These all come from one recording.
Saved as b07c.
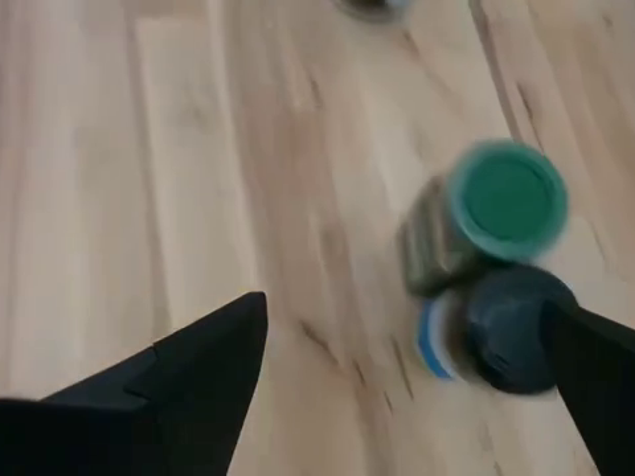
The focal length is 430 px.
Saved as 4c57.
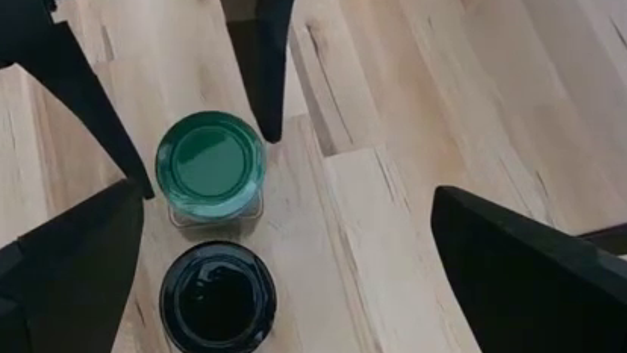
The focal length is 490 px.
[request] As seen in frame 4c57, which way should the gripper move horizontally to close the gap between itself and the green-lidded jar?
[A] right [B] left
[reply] [B]
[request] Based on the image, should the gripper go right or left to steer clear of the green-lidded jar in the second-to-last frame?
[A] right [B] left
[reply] [B]
